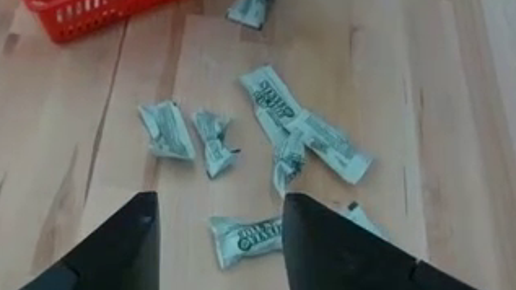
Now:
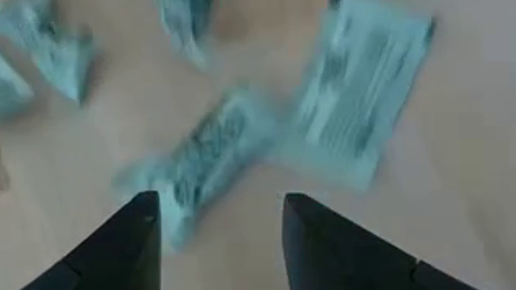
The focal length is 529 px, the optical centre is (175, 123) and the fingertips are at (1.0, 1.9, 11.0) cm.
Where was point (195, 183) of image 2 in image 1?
[251, 242]
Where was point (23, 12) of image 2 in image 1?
[214, 122]
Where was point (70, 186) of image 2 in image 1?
[186, 209]
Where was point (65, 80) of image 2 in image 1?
[215, 164]
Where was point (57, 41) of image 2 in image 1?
[222, 145]
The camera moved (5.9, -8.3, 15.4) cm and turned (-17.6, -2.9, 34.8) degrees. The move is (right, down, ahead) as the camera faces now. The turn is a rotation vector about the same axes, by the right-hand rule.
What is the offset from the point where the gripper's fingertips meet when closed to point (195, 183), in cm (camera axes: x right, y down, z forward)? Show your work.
Match in image 1: (251, 242)
Lens distortion: small
Corrected for the turn = (251, 242) rotated by (17.6, 2.9, -34.8) degrees = (283, 15)
Parallax in y = 15 - 183 = -168 px
Pixels from centre = 15 - 123 = -108 px
Depth = (focal length * move down - pixels from centre * move ahead) / parallax = (529 * (-8.3) - (-108) * 15.4) / (-168) = (-4390.7 - (-1663.2)) / (-168) = -2727.5 / (-168) = 16.2 cm
Right of the camera = (x - centre x) * depth / focal length = (195 - 175) * 16.2 / 529 = 0.6 cm
Down from the camera = (y - centre y) * depth / focal length = (183 - 123) * 16.2 / 529 = 1.8 cm
Offset = (right, down, depth) - fingertips = (0.6, 1.8, 16.2) - (1.0, 1.9, 11.0) = (-0.4, -0.1, 5.2) cm
Between the fingers? no
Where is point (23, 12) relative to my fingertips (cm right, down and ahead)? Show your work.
Match in image 1: (214, 122)
Lens distortion: small
Corrected for the turn = (214, 122) rotated by (17.6, 2.9, -34.8) degrees = (184, -68)
Parallax in x = 184 - 23 = 161 px
Pixels from centre = 184 - 175 = 9 px
Depth = (focal length * move right - pixels from centre * move ahead) / parallax = (529 * 5.9 - 9 * 15.4) / 161 = (3121.1 - 138.6) / 161 = 2982.5 / 161 = 18.5 cm
Right of the camera = (x - centre x) * depth / focal length = (23 - 175) * 18.5 / 529 = -5.3 cm
Down from the camera = (y - centre y) * depth / focal length = (12 - 123) * 18.5 / 529 = -3.9 cm
Offset = (right, down, depth) - fingertips = (-5.3, -3.9, 18.5) - (1.0, 1.9, 11.0) = (-6.3, -5.8, 7.5) cm
Between the fingers? no
